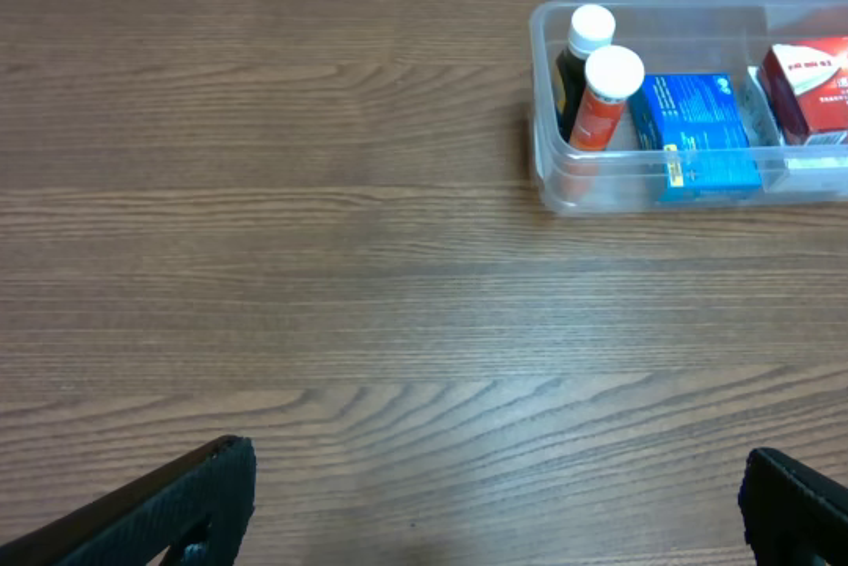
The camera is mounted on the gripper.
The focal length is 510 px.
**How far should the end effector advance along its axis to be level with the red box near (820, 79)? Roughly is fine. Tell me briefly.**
About 35 cm along the axis.

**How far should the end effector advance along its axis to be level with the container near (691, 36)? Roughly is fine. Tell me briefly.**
About 37 cm along the axis.

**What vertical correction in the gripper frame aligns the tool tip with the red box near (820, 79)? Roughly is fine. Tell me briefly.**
The gripper should go 4 cm up.

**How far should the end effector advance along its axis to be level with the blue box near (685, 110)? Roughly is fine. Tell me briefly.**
About 37 cm along the axis.

